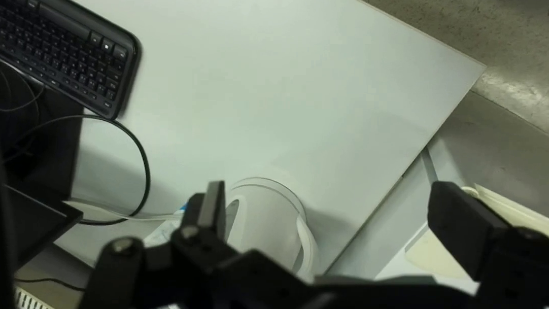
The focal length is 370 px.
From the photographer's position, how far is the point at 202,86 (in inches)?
24.95

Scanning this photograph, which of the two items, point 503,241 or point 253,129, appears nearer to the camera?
point 503,241

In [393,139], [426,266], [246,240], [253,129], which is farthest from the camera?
[253,129]

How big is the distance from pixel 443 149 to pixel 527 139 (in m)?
0.49

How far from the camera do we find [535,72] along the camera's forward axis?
3.865 ft

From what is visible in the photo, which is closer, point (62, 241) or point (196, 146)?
point (196, 146)

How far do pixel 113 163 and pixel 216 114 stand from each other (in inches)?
10.71

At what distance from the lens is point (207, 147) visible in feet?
2.22

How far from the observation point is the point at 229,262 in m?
0.10

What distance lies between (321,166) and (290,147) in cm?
6.0

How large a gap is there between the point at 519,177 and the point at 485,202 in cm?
16.0

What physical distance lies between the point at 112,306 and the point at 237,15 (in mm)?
549

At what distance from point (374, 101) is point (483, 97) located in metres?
0.86

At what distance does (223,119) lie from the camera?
646mm

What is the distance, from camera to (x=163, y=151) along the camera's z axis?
70.9cm

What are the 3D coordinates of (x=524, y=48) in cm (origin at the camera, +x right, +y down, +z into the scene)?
(75.3, -31.9, 116.2)

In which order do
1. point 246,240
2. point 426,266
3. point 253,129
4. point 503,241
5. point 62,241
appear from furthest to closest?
point 62,241
point 253,129
point 246,240
point 426,266
point 503,241

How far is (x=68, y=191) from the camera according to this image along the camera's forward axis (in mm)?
825

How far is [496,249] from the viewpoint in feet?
0.35

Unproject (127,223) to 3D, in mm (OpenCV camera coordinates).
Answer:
(-326, 153, 812)

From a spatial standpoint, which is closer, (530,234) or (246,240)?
(530,234)

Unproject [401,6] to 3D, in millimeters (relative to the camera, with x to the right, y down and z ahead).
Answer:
(400, -470, 1202)

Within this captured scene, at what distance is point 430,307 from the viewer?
9.1cm
